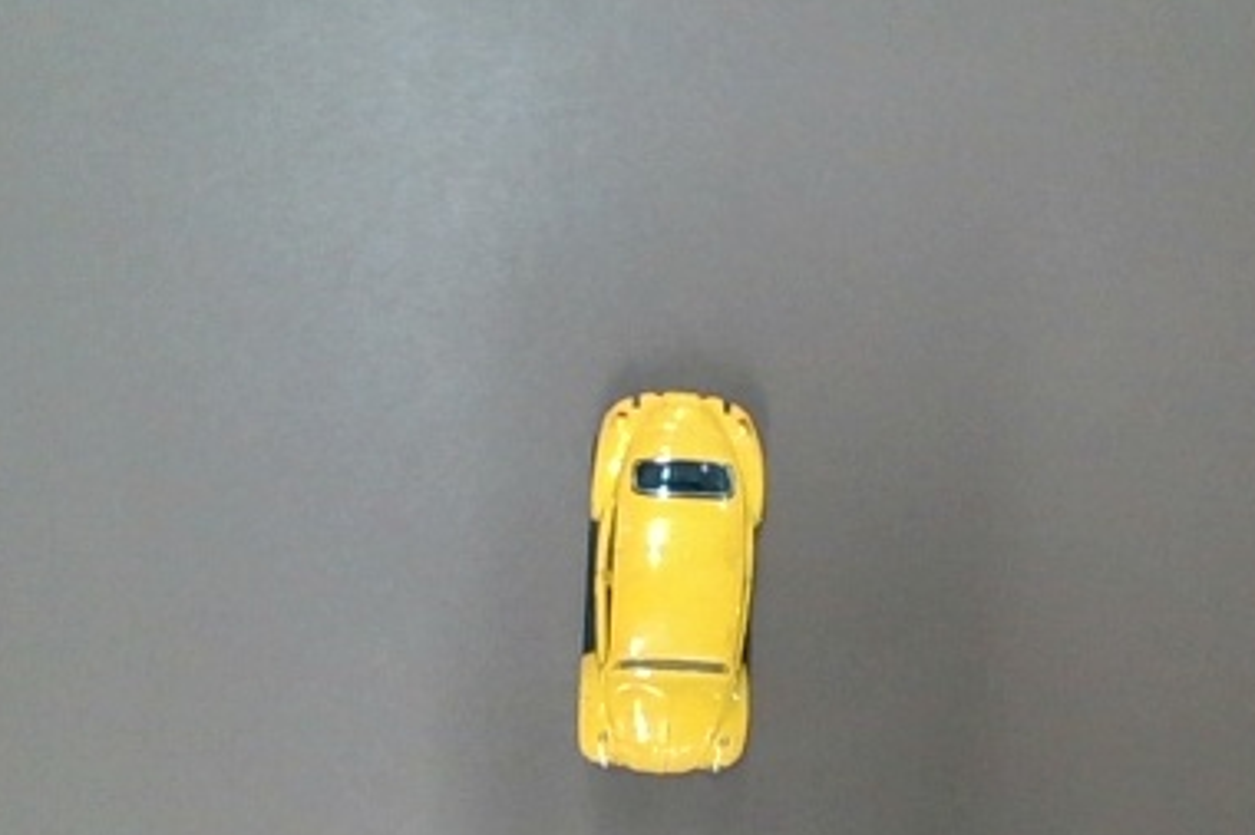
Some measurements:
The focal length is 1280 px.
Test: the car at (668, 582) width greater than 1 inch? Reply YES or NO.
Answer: YES
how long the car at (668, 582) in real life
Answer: Roughly 4.2 inches
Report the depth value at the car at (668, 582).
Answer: Roughly 13.4 inches
